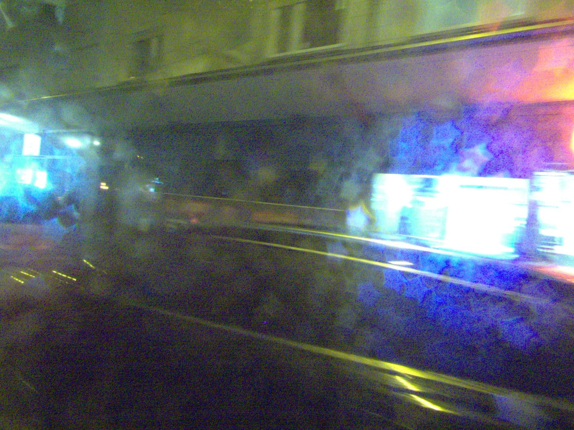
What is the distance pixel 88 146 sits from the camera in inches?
443

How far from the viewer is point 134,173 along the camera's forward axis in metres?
10.2

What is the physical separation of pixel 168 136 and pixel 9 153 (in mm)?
9166

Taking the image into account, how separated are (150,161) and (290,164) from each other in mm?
4626

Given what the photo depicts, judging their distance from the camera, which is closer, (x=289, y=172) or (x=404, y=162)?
(x=404, y=162)

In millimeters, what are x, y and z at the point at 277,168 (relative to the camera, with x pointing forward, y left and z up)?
(7774, 229, 971)

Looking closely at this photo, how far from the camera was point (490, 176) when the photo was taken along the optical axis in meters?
5.87

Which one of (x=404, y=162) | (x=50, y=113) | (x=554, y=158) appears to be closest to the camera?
(x=554, y=158)

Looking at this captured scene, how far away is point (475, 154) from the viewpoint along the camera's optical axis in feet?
19.7

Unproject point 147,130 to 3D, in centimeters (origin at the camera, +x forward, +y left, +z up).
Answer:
(995, 398, 230)

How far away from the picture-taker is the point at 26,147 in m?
13.4

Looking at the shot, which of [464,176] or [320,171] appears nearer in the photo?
[464,176]

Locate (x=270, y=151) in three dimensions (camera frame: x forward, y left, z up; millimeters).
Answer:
(7935, 373, 1369)

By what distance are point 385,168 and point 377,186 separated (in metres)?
0.35

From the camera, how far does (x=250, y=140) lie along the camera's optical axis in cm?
820

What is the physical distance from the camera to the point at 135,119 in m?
9.54

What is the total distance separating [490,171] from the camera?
19.2ft

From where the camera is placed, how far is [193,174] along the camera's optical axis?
12459mm

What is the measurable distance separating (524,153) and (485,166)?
0.54m

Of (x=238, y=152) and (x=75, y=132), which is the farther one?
(x=75, y=132)

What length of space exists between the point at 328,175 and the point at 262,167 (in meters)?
1.62

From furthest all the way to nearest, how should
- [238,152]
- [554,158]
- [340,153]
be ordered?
[238,152] > [340,153] > [554,158]

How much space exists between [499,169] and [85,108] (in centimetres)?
946
